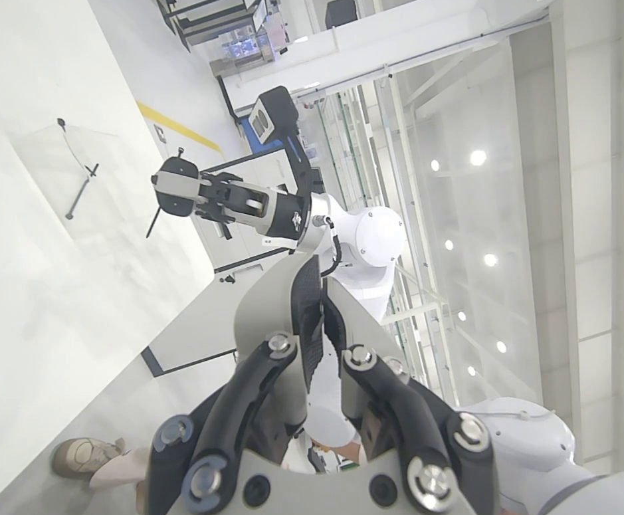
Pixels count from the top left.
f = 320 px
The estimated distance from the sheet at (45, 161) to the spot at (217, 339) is 3.6 ft.
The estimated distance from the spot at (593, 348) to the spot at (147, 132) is 14.2 ft.
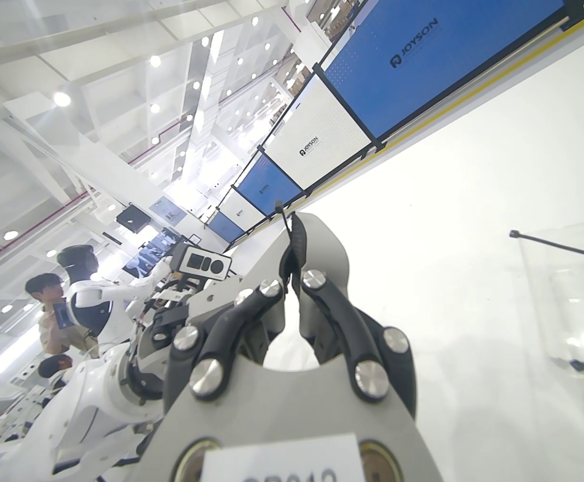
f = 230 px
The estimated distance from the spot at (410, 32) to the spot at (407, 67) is 0.8 ft.
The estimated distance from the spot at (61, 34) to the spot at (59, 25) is 0.6 ft.
